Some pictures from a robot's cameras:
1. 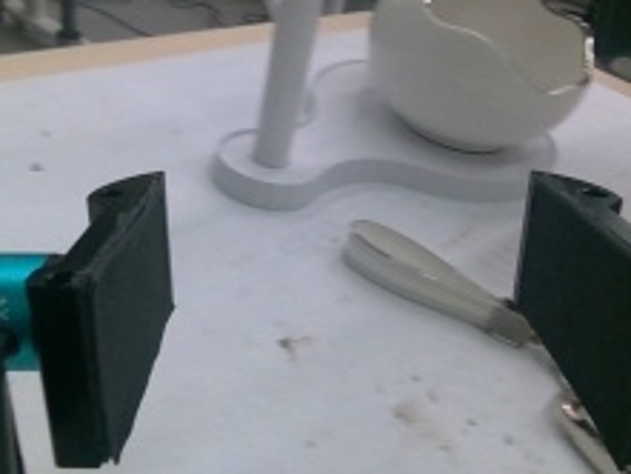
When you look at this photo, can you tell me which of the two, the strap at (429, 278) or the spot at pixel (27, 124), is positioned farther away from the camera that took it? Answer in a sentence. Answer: Comparing the strap at (429, 278) with the spot at pixel (27, 124), the object at greater depth is the spot at pixel (27, 124).
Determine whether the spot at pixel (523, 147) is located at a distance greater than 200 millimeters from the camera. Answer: Yes.
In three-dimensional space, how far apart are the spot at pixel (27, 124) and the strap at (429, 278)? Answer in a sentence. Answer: The actual distance between the spot at pixel (27, 124) and the strap at (429, 278) is close to 225 millimeters.
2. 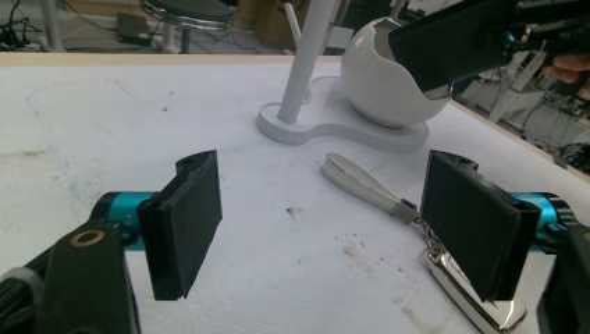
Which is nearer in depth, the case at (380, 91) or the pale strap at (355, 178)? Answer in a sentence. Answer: Of the case at (380, 91) and the pale strap at (355, 178), nearest the camera position is the pale strap.
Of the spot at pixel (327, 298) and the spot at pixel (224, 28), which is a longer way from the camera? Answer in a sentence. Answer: Checking the spot at pixel (327, 298) against the spot at pixel (224, 28), the farther from the camera turns out to be the spot at pixel (224, 28).
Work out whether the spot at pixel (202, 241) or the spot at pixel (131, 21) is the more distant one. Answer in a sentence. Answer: Of the spot at pixel (202, 241) and the spot at pixel (131, 21), the one farther from the camera is the spot at pixel (131, 21).
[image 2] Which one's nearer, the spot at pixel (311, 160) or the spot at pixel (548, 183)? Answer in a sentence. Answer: The spot at pixel (311, 160) and the spot at pixel (548, 183) differ in depth, and the closer of them is the spot at pixel (311, 160).
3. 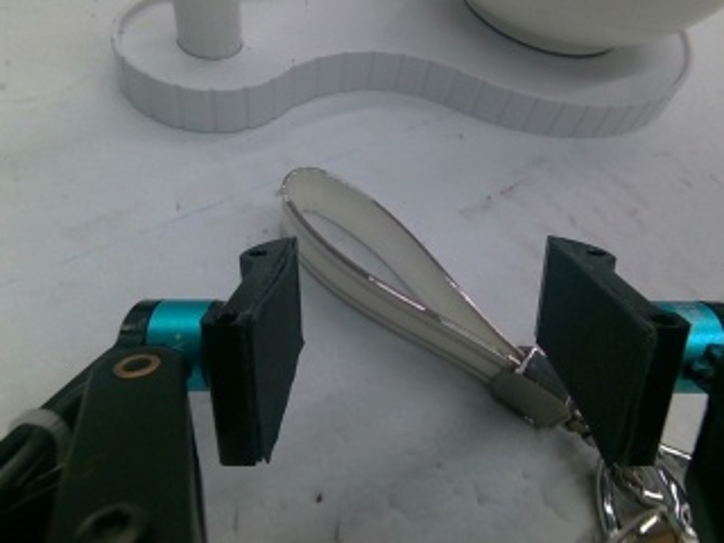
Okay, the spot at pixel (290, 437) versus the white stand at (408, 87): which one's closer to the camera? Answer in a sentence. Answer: Between the spot at pixel (290, 437) and the white stand at (408, 87), the one closer to the camera is the spot at pixel (290, 437).
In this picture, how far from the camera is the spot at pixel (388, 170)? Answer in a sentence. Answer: The spot at pixel (388, 170) has a depth from the camera of 160 millimeters.
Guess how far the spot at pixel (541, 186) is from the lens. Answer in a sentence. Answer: The spot at pixel (541, 186) sits 169 millimeters from the camera.
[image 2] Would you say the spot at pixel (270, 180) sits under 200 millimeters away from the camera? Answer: No.
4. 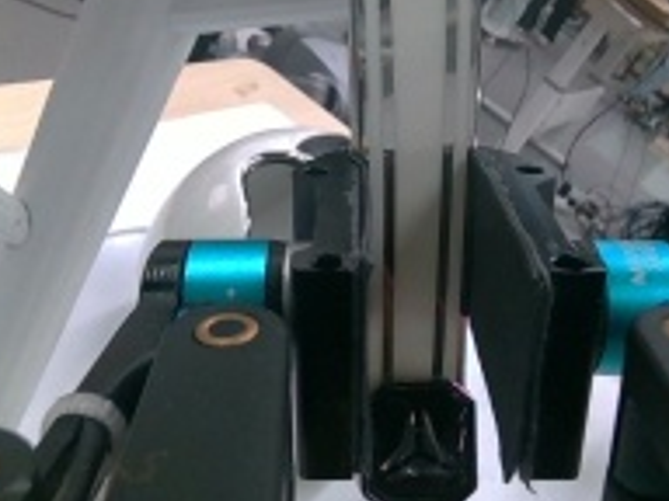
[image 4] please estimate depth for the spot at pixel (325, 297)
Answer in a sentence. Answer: The spot at pixel (325, 297) has a depth from the camera of 87 millimeters.
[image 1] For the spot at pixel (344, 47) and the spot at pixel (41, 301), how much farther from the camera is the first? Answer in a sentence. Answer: The additional distance from the camera to the spot at pixel (344, 47), beyond the spot at pixel (41, 301), is 452 millimeters.
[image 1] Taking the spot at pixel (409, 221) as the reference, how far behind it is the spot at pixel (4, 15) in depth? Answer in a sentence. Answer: The front-to-back separation from the spot at pixel (409, 221) back to the spot at pixel (4, 15) is 1540 millimeters.
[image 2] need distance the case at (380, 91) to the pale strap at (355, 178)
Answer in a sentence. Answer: Measured point to point, the case at (380, 91) and the pale strap at (355, 178) are 117 millimeters apart.
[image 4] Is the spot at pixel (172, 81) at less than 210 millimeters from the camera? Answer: Yes.
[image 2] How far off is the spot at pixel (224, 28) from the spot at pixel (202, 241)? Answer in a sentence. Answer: From the spot at pixel (202, 241) to the spot at pixel (224, 28) it is 1139 millimeters.
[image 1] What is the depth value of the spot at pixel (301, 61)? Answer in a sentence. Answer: The distance from the camera to the spot at pixel (301, 61) comes out to 289 millimeters.
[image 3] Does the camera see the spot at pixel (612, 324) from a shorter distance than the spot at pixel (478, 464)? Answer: Yes.
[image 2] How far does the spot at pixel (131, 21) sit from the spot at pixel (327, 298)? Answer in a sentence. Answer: The estimated distance from the spot at pixel (131, 21) to the spot at pixel (327, 298) is 2342 millimeters.
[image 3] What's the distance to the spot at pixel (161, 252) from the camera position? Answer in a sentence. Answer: The distance from the camera to the spot at pixel (161, 252) comes out to 130 millimeters.
